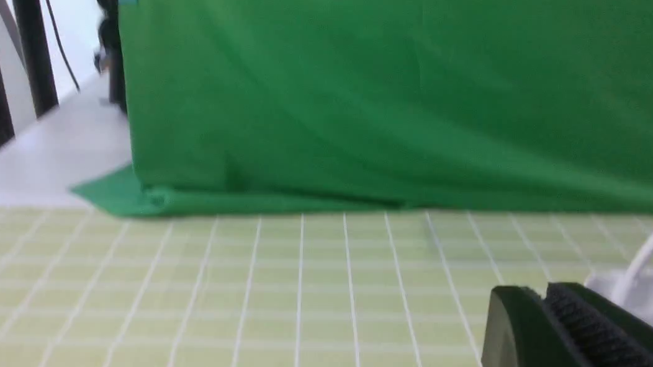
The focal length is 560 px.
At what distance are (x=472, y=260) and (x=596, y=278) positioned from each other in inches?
6.57

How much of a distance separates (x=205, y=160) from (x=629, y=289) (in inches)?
16.64

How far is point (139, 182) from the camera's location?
0.676m

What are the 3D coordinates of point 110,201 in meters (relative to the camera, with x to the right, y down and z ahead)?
(-0.244, 0.020, 0.636)

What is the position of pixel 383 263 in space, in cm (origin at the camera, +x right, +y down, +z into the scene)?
(5.6, 7.8, 54.9)

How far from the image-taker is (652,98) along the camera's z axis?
1.907 feet

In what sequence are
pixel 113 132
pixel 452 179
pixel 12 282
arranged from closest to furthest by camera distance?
pixel 12 282 < pixel 452 179 < pixel 113 132

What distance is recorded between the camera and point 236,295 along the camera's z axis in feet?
1.638

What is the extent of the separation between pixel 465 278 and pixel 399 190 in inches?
5.57

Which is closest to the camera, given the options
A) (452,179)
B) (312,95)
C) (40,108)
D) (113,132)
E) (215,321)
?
(215,321)

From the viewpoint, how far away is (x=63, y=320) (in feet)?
1.524

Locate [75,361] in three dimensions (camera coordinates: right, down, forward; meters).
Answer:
(-0.189, 0.135, 0.424)

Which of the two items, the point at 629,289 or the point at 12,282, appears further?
the point at 12,282

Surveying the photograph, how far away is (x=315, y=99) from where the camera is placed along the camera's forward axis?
1.913 feet

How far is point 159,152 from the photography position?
62.2cm

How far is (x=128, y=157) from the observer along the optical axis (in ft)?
2.435

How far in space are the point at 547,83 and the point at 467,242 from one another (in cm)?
18.2

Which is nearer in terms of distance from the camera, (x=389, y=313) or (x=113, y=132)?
(x=389, y=313)

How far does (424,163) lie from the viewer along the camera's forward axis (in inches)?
24.14

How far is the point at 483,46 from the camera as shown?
0.557 meters

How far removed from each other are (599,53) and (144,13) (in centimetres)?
44.6

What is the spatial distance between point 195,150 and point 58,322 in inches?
8.92

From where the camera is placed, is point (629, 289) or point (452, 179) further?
point (452, 179)
